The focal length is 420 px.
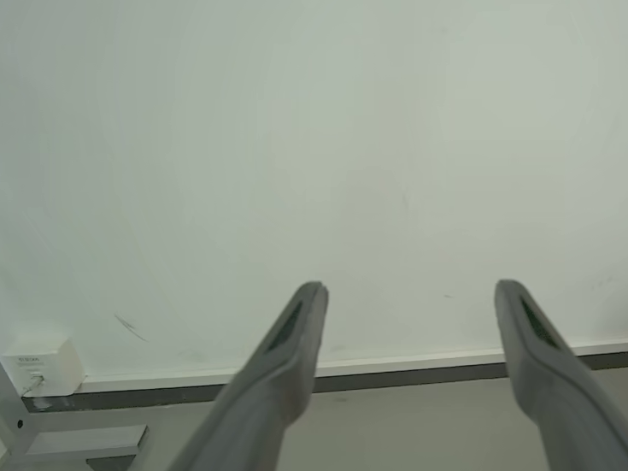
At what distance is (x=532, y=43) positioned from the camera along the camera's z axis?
1.753ft

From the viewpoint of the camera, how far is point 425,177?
621mm

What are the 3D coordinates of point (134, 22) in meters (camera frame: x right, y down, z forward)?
(-0.219, -0.265, 0.580)

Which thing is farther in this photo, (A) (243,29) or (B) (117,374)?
(B) (117,374)

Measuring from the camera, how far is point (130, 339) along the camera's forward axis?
77.5cm

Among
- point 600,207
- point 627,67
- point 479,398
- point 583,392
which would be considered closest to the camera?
point 583,392

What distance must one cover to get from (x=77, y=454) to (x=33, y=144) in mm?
447

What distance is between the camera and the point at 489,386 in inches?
29.38

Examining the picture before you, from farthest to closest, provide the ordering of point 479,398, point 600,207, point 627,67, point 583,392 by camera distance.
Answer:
1. point 479,398
2. point 600,207
3. point 627,67
4. point 583,392

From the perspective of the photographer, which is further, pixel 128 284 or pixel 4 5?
pixel 128 284

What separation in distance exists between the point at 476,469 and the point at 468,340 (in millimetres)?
223

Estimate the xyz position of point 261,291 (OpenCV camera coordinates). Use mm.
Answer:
(-84, 93, 719)

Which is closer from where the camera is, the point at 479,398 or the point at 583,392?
the point at 583,392

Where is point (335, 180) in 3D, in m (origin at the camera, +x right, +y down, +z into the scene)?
(0.034, -0.081, 0.636)

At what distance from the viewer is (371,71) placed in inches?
22.55

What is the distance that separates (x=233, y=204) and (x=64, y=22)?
0.298 meters

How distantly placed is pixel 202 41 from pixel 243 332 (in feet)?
1.486

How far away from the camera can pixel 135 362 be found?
79.3 cm

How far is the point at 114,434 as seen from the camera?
0.673 meters

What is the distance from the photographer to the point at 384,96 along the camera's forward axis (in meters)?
0.583

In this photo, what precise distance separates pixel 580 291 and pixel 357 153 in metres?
0.475

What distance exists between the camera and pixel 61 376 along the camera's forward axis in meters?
0.758
